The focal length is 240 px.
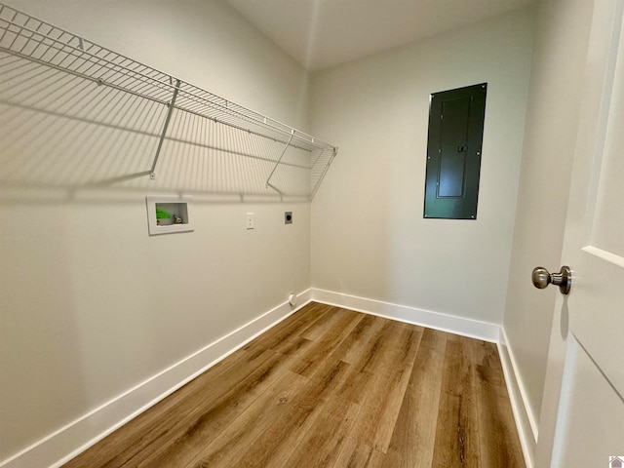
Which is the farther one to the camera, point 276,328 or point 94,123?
point 276,328

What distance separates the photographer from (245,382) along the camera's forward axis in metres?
1.49

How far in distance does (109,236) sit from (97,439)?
934mm

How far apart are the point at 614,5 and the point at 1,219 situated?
1.75 metres

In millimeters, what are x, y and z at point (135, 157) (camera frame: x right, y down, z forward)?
(-869, -376, 1197)

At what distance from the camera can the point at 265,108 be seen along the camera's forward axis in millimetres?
1938

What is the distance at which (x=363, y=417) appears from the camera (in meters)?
1.24

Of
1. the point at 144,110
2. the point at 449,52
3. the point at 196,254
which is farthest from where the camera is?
the point at 449,52

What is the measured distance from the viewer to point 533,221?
1292 mm

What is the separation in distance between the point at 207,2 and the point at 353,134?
1.38 metres

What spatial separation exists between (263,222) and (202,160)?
67 cm

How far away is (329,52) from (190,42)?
3.92 ft

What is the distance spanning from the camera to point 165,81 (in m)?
1.27

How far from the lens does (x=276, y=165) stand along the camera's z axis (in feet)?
6.65

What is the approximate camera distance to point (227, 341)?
174 cm

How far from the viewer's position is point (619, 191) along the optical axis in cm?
42

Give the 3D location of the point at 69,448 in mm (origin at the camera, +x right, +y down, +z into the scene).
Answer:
(-1040, 922, 1046)

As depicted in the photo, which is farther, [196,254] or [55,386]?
[196,254]

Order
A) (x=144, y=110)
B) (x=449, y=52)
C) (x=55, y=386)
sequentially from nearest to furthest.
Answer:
1. (x=55, y=386)
2. (x=144, y=110)
3. (x=449, y=52)

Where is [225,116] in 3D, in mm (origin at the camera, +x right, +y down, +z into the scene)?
(-573, -780, 1618)

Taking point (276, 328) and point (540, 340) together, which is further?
point (276, 328)

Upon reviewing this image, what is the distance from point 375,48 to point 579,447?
2521 mm

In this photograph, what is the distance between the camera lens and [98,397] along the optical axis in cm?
113
